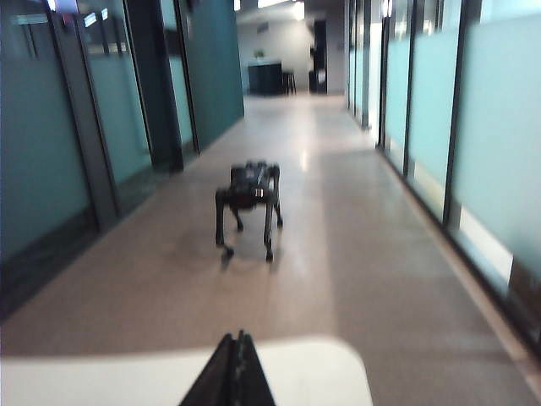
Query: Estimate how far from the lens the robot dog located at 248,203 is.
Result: Maybe 207.7 centimeters.
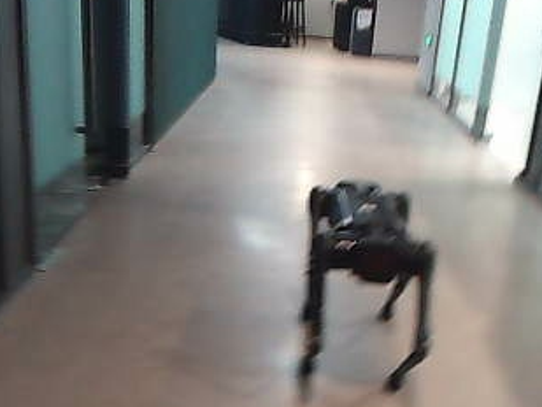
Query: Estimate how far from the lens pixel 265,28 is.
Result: Maybe 755.3 centimeters.
